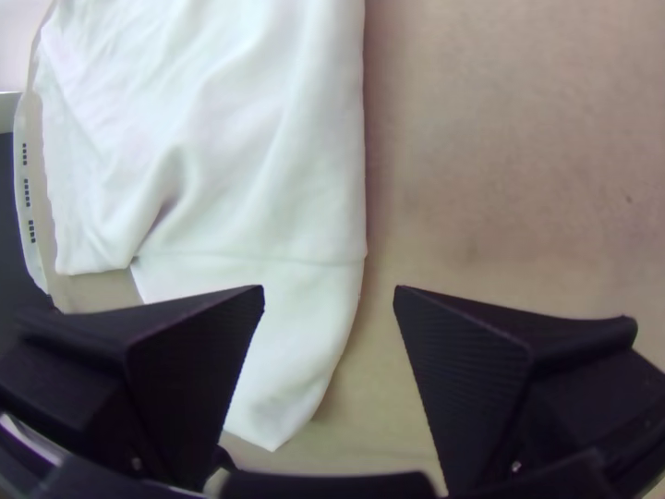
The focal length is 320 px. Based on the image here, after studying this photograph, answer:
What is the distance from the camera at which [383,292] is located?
0.482 ft

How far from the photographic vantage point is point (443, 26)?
0.099 m

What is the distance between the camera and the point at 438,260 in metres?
0.131

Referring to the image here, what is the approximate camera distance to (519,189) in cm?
10.7

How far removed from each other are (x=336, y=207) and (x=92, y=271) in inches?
12.86

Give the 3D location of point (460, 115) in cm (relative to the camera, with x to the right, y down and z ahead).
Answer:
(5.1, -5.1, 10.9)

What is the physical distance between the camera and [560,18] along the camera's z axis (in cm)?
7.5

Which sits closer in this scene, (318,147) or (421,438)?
(318,147)

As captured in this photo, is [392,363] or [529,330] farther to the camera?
[392,363]

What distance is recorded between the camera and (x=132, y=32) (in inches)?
6.82

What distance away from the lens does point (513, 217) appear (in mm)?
112

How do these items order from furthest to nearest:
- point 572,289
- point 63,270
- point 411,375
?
1. point 63,270
2. point 411,375
3. point 572,289

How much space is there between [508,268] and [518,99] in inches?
2.70

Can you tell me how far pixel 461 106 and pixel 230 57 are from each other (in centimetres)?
11.3

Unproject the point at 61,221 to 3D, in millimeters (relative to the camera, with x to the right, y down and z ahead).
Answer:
(-395, -26, 336)

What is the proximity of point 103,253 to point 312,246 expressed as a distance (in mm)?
204

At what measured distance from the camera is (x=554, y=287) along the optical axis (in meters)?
0.111

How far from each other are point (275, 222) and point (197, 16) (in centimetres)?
14.1

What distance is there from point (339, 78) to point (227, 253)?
106 mm

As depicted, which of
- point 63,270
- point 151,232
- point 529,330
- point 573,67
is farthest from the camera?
point 63,270

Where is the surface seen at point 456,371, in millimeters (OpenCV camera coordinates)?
(29, 29, 67)

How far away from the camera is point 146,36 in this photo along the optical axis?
0.167m
